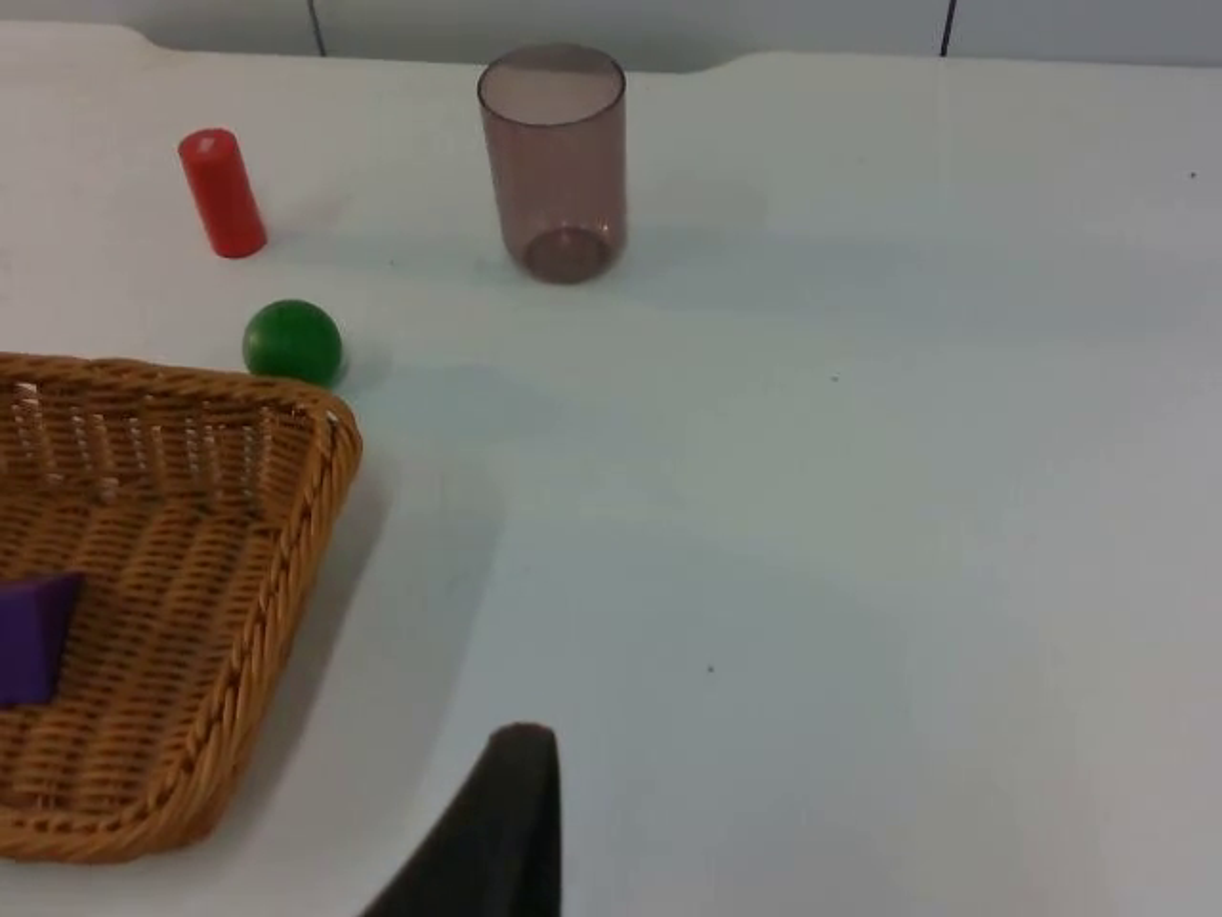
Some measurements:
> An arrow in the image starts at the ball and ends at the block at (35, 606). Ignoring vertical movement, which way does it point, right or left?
Left.
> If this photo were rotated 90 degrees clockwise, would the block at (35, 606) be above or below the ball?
Above.
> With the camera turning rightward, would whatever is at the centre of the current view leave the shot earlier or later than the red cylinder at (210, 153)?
Later.
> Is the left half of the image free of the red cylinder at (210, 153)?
No.
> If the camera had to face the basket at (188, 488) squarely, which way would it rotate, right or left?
Left.
